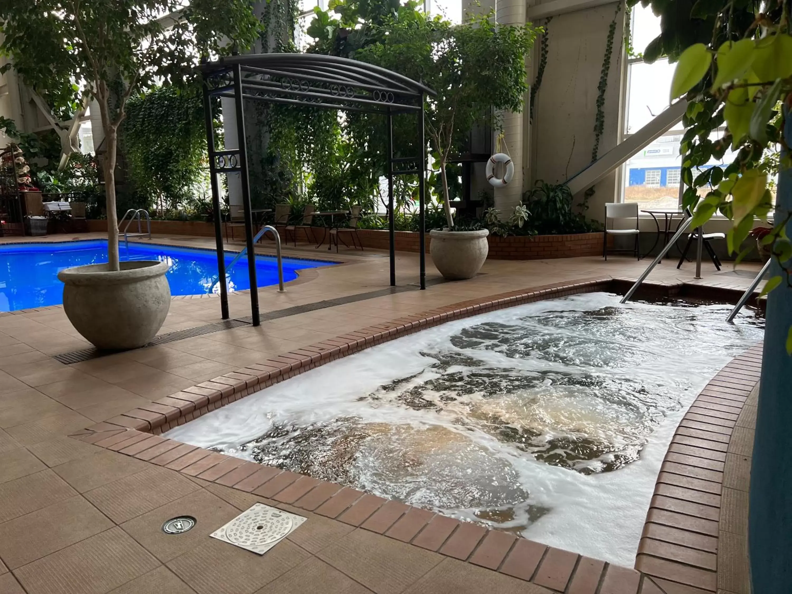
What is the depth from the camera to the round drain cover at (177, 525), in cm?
186.8
